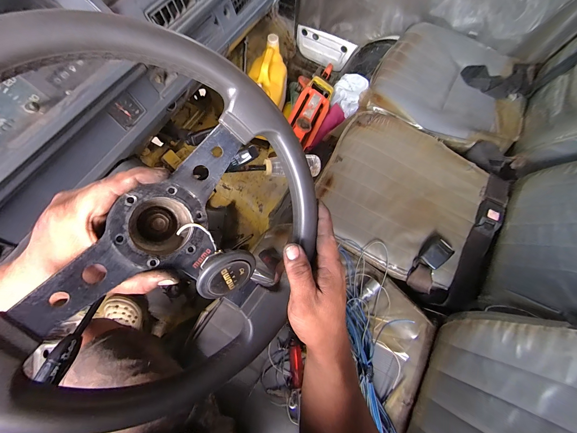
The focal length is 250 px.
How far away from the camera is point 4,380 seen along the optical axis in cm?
16.6

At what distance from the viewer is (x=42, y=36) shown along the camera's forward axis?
166mm

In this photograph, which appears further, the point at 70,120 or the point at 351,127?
the point at 351,127

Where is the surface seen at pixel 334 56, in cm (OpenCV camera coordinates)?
(22.7, -79.0, 123.1)

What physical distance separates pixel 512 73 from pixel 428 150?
1.500 ft

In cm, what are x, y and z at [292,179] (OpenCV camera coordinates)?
(0.5, -4.1, 28.3)

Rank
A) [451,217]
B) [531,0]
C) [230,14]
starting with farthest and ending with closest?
[531,0], [451,217], [230,14]

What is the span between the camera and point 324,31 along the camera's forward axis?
3.782 ft

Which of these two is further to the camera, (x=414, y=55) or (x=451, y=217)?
(x=414, y=55)

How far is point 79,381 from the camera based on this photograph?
41.2 centimetres

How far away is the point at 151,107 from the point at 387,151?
526mm

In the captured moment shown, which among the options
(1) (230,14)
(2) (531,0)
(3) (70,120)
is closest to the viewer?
(3) (70,120)

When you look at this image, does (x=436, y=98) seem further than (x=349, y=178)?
Yes

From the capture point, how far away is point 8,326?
173 millimetres

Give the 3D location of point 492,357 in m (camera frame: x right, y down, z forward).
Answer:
(0.331, 0.228, 0.405)

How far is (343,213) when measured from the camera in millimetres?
592

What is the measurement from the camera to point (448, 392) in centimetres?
46.8

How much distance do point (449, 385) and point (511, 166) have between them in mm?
547

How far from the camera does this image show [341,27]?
3.547ft

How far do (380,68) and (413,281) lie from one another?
665 mm

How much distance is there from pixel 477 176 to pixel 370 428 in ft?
1.967

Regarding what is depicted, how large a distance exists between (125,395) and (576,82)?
1044 mm

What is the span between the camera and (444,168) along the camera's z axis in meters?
0.627
